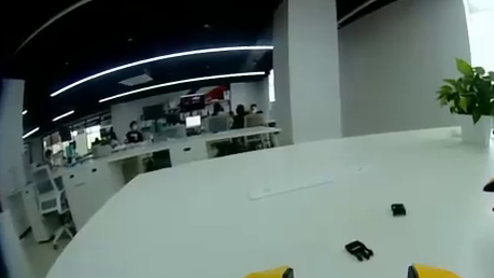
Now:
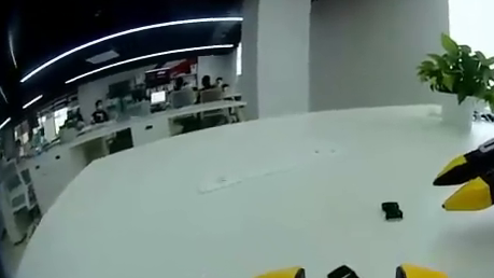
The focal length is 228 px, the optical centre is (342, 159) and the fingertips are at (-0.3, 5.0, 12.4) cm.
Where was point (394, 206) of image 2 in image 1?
[400, 207]
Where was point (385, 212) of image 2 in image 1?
[393, 212]
